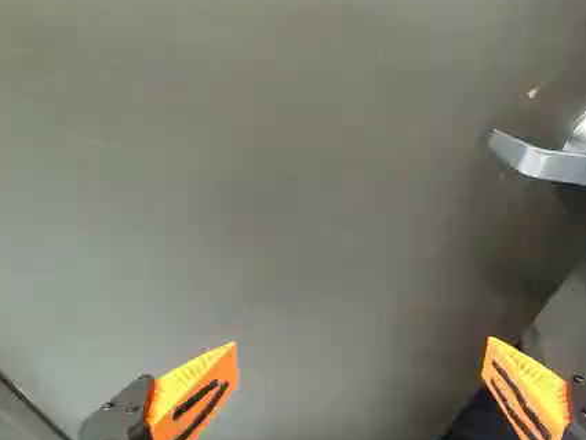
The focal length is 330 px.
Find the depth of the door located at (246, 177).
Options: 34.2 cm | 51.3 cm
34.2 cm
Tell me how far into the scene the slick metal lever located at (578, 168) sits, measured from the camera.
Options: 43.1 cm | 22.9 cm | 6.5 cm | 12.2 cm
22.9 cm
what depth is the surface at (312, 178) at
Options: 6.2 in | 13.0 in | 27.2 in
13.0 in
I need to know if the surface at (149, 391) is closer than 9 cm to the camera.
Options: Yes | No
No
